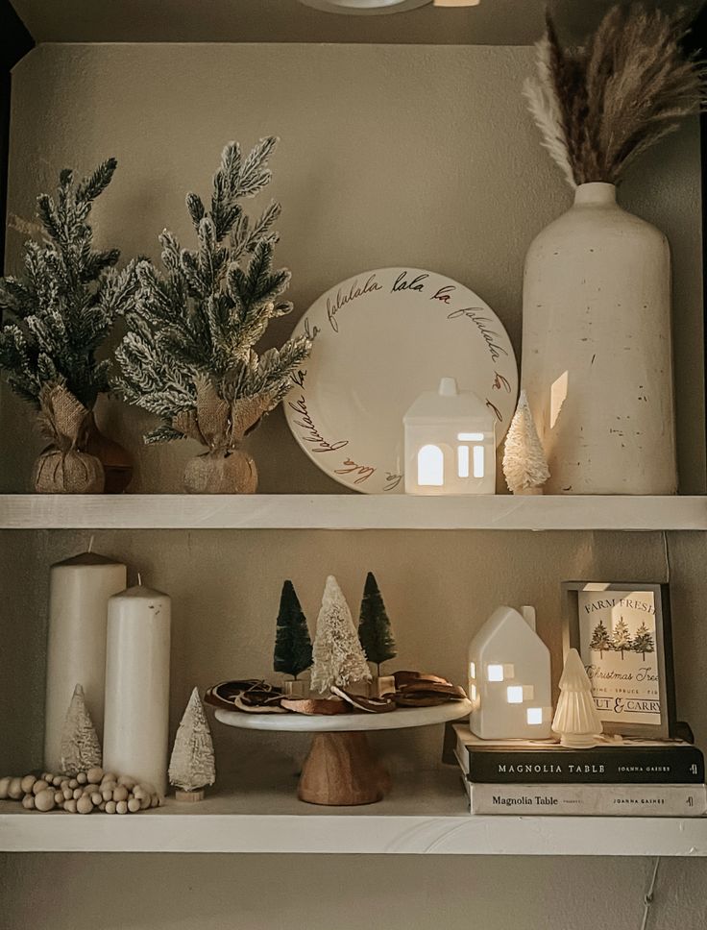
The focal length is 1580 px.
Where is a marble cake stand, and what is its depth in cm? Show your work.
Location: (343, 748)
Edges: (218, 720), (470, 710)
Apparent size = sqrt((470 - 218)^2 + (720 - 710)^2) = 252 px
Actual size ≈ 26.6 cm
Distance = focal length * actual size / apparent size = 1580 * 26.6 / 252 = 166.8 cm
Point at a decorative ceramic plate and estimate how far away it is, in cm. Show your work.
Location: (392, 368)
Edges: (300, 443), (478, 297)
Apparent size = sqrt((478 - 300)^2 + (443 - 297)^2) = 230 px
Actual size ≈ 26.6 cm
Distance = focal length * actual size / apparent size = 1580 * 26.6 / 230 = 182.7 cm
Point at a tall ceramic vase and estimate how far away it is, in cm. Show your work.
Location: (600, 348)
Edges: (589, 183), (609, 492)
Apparent size = sqrt((609 - 589)^2 + (492 - 183)^2) = 310 px
Actual size ≈ 33.8 cm
Distance = focal length * actual size / apparent size = 1580 * 33.8 / 310 = 172.3 cm
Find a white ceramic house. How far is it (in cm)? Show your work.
Location: (510, 678)
Edges: (505, 606), (512, 739)
Apparent size = sqrt((512 - 505)^2 + (739 - 606)^2) = 133 px
Actual size ≈ 14.3 cm
Distance = focal length * actual size / apparent size = 1580 * 14.3 / 133 = 169.9 cm
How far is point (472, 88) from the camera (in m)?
1.895
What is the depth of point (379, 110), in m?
1.891
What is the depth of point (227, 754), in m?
1.818
